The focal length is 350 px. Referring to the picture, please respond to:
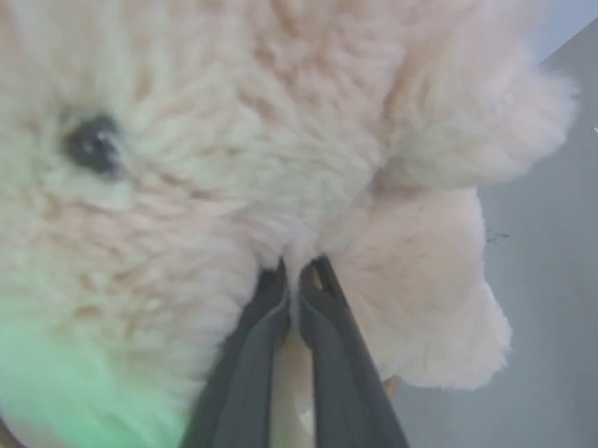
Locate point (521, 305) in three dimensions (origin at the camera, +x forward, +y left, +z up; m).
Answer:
(0.525, -0.348, -0.128)

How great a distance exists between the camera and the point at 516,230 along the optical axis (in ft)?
1.871

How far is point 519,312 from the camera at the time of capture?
1.705 feet

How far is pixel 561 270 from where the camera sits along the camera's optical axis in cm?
57.5

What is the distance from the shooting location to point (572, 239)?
60.5cm

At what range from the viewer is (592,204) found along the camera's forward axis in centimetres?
65.1

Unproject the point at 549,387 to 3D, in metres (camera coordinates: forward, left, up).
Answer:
(0.495, -0.376, -0.246)

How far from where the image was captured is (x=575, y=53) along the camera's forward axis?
31.33 inches

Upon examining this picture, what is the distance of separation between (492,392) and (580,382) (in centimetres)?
18.3

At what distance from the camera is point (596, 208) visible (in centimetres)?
65.1

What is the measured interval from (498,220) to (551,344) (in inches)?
8.25

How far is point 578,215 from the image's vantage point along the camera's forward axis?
2.064 ft

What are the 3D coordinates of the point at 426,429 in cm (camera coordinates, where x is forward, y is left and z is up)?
(42.2, -15.9, -26.0)

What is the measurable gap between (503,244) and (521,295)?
85 millimetres

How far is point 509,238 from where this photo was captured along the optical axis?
561mm
